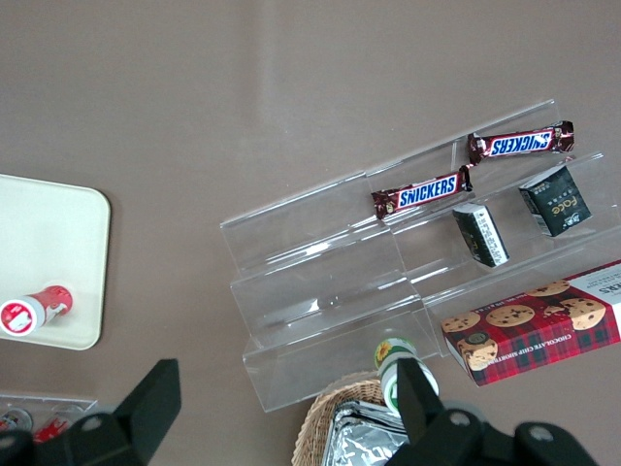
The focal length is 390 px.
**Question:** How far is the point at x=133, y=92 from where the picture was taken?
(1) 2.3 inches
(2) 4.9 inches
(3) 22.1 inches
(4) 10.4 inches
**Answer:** 3

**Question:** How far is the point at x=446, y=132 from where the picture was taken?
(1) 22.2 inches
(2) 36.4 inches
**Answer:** 1

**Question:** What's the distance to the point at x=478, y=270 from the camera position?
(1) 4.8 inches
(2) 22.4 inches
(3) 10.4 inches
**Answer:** 2

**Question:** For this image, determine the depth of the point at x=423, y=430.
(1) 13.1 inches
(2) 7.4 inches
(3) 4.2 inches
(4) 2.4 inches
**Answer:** 3

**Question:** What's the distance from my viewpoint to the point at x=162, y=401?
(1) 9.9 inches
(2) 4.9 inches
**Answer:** 2

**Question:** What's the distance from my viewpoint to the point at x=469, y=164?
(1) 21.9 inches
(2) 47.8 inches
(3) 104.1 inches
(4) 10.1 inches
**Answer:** 1

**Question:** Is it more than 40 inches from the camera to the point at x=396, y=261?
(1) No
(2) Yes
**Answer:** 1

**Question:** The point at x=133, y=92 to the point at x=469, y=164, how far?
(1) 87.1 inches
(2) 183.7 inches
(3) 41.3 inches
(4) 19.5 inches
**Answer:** 4

